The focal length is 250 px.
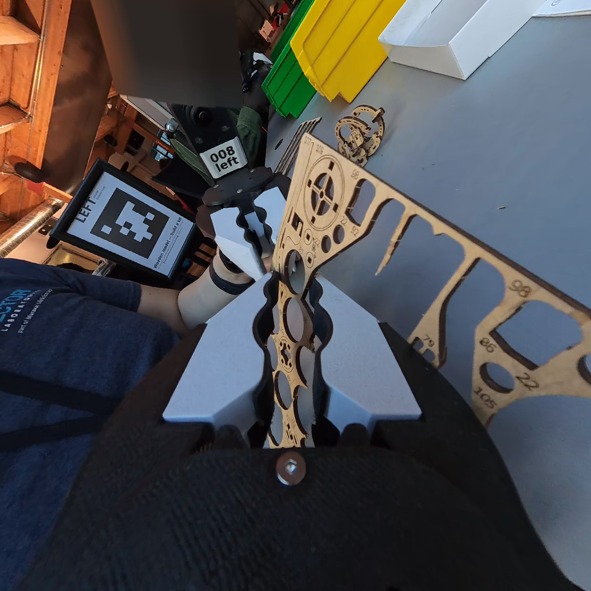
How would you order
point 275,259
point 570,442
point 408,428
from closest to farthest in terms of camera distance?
1. point 408,428
2. point 570,442
3. point 275,259

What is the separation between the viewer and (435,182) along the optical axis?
7.35 inches

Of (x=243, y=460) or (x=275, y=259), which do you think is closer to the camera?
(x=243, y=460)

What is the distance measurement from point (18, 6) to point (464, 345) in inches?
245.30

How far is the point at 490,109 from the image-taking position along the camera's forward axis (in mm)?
176

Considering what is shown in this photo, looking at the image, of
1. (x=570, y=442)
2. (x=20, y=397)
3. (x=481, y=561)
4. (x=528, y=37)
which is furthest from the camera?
(x=20, y=397)

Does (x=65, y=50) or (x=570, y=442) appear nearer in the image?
(x=570, y=442)

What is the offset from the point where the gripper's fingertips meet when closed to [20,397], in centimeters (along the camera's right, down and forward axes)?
(-24.4, 10.5, 6.8)

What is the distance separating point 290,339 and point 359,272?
99 millimetres

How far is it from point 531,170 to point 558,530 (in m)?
0.163

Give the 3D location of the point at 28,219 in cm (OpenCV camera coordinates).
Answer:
(-493.4, -140.4, 458.7)

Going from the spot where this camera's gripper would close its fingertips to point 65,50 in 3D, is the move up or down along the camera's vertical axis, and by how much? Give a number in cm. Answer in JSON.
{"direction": "up", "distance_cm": 360.9}

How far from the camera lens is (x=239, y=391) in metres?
0.069

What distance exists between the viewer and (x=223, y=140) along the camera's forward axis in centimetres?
22.8

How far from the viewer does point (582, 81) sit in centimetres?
13.6

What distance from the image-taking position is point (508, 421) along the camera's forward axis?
10.2 centimetres

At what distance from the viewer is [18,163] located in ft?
13.910

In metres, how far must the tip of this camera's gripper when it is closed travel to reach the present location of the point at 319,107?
0.526

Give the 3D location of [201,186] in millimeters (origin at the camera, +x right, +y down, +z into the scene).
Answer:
(-431, -500, 1132)

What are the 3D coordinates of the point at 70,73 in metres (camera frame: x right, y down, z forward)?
(-3.486, -3.438, 3.839)

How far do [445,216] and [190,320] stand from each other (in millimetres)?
400

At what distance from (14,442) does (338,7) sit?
559 millimetres

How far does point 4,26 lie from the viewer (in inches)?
121.91

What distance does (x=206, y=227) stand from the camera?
7.93 inches

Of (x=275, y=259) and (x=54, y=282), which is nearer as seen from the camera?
(x=275, y=259)

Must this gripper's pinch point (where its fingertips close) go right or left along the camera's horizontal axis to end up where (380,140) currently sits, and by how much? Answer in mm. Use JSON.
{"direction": "right", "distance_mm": 86}

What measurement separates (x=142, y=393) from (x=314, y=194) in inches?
4.04
